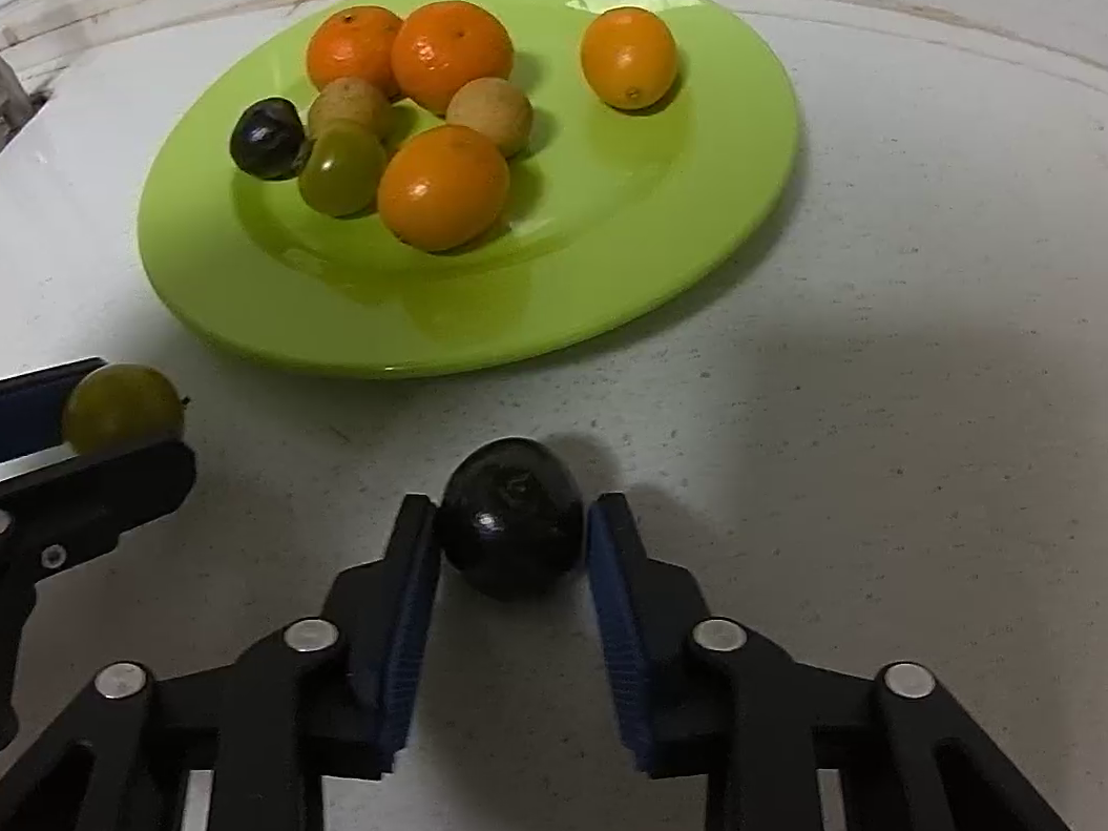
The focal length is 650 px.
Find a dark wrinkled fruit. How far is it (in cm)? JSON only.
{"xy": [511, 515], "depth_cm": 10.5}
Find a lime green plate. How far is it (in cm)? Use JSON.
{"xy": [622, 211], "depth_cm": 16.5}
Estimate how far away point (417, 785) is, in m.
0.099
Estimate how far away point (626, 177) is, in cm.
17.6
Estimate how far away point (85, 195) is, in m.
0.234
